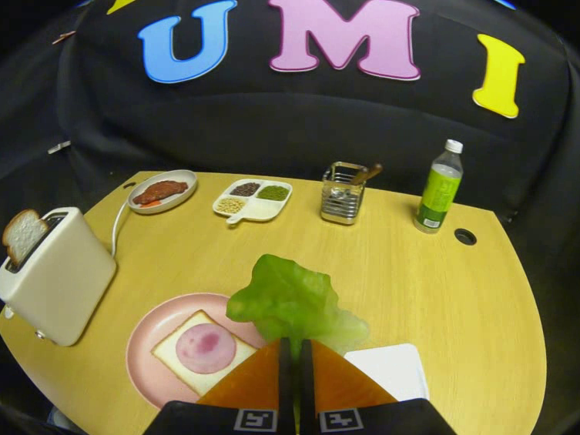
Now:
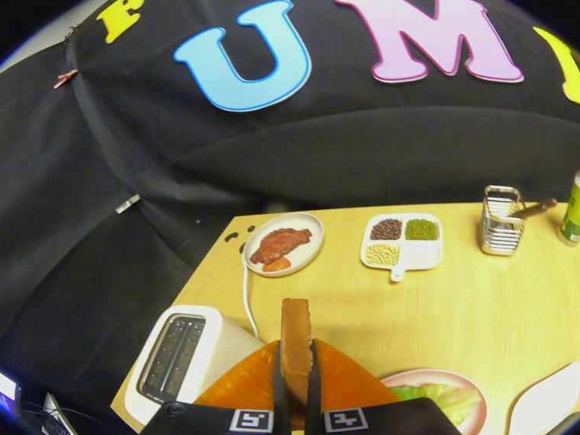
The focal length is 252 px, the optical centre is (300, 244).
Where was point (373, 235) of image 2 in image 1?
[232, 192]
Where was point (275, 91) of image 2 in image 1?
[193, 70]
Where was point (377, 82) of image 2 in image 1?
[271, 70]
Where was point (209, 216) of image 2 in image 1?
[121, 169]
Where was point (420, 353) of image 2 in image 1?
[227, 285]
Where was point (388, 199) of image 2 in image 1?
[265, 171]
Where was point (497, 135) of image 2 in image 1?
[376, 125]
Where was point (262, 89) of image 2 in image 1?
[184, 67]
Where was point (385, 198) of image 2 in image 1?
[263, 170]
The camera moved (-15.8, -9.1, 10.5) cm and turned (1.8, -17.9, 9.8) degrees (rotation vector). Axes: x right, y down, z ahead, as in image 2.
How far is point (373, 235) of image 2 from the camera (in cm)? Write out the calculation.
Same point in image 1: (232, 192)
Lens distortion: too large to triangulate
Depth ≈ 53.2 cm
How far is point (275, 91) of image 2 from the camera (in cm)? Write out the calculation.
Same point in image 1: (193, 70)
Lens distortion: too large to triangulate
Depth ≈ 48.1 cm
